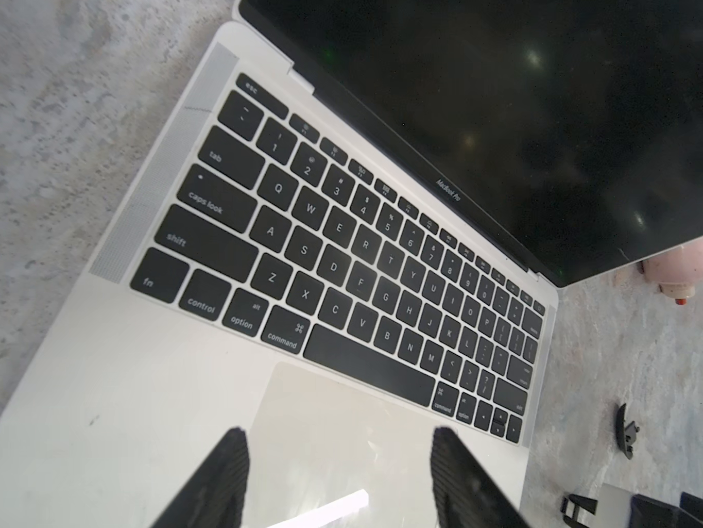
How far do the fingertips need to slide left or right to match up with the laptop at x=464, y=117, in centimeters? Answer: Right by 6.5 centimeters
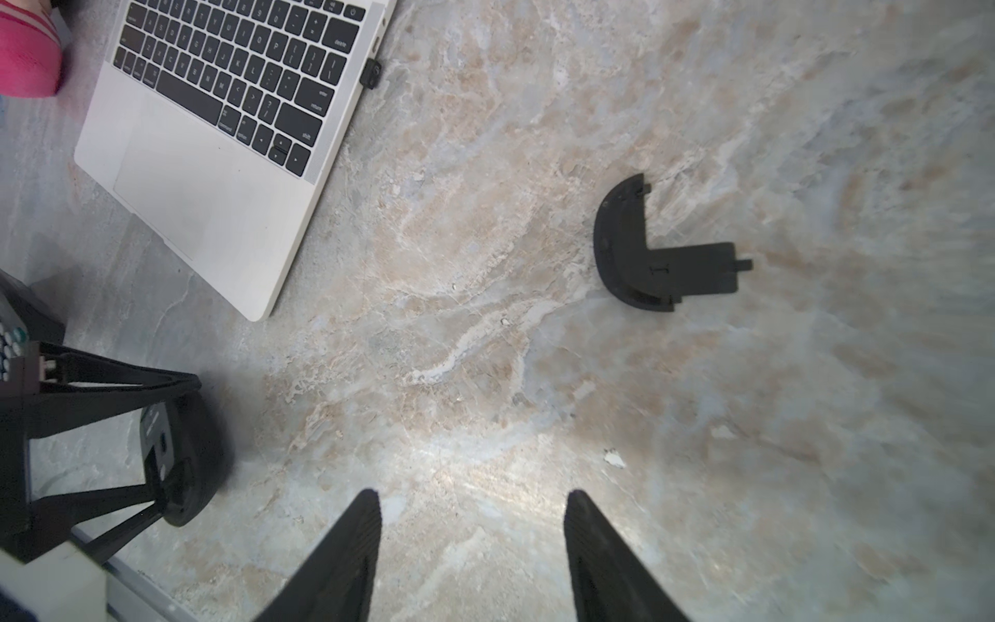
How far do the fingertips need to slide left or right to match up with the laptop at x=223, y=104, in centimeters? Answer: Left by 19.0 centimeters
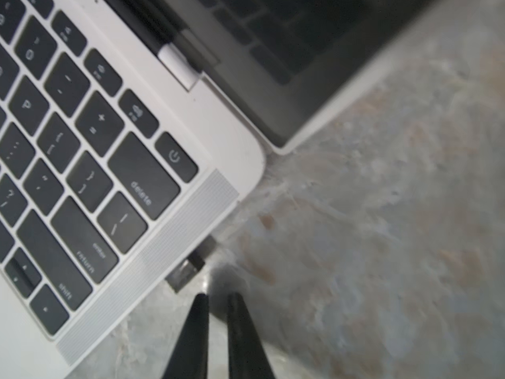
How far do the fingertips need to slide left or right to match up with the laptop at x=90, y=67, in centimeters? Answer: Left by 4.6 centimeters
